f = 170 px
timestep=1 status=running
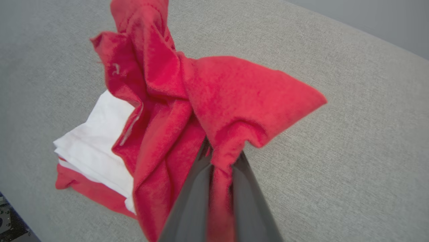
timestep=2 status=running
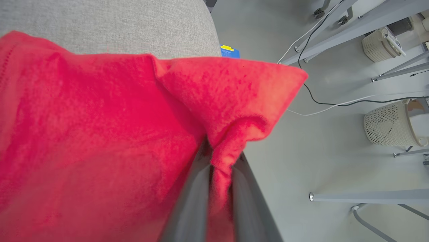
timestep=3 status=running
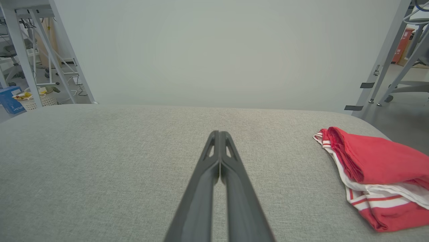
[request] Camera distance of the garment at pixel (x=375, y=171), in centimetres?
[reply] approx. 22.3 cm
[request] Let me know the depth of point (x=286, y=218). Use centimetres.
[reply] approx. 20.6 cm
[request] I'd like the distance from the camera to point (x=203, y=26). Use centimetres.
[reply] approx. 56.7 cm
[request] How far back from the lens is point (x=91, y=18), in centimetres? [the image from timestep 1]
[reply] approx. 26.0 cm
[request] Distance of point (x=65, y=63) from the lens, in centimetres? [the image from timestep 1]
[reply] approx. 23.0 cm
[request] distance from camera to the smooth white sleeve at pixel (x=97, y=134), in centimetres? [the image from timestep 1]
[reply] approx. 16.4 cm
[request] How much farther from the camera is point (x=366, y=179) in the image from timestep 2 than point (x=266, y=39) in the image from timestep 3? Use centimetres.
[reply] 50.3 cm
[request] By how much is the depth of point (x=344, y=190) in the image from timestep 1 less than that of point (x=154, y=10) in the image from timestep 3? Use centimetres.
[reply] 40.5 cm
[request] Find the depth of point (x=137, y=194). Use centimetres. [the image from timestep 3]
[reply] approx. 23.9 cm
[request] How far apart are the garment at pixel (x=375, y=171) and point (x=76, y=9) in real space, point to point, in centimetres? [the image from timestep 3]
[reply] approx. 98.0 cm
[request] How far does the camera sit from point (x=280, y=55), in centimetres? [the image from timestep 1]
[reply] approx. 22.3 cm
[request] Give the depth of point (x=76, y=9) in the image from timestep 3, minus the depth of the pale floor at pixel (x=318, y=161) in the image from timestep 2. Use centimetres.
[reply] -34.0 cm
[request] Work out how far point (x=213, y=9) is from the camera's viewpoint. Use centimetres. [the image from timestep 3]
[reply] approx. 53.6 cm
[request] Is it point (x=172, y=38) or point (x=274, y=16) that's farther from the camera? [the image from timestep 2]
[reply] point (x=274, y=16)
